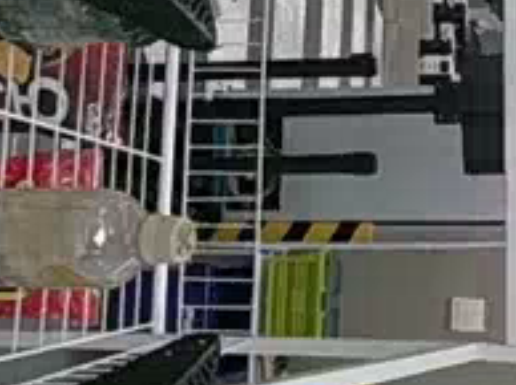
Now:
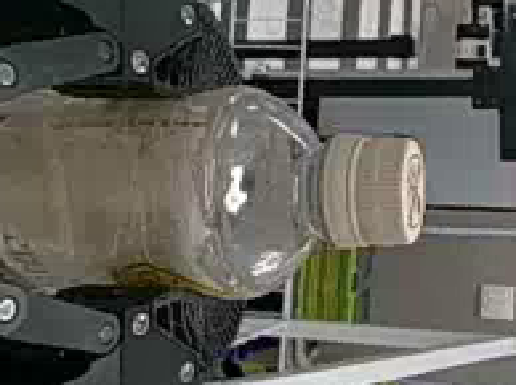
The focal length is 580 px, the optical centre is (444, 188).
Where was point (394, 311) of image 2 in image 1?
[363, 326]
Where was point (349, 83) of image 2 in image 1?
[311, 102]
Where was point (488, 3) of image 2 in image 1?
[449, 20]
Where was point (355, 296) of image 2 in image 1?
[323, 314]
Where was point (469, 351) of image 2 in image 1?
[435, 358]
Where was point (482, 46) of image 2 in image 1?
[445, 62]
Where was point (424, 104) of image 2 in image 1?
[388, 121]
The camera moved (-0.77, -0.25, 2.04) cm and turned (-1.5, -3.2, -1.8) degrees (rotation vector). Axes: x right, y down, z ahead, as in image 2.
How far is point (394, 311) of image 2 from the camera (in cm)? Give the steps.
Match in image 1: (363, 326)
Lens distortion: small
Corrected for the turn = (363, 326) rotated by (1.5, 3.2, 1.8) degrees = (392, 307)
Disparity in y = 307 - 311 = -4 px, too small to triangulate
Estimated depth ≈ 220.7 cm
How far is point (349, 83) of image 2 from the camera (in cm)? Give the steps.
Match in image 1: (311, 102)
Lens distortion: small
Corrected for the turn = (311, 102) rotated by (1.5, 3.2, 1.8) degrees = (347, 84)
Disparity in x = 347 - 349 = -2 px, too small to triangulate
Estimated depth ≈ 151.1 cm
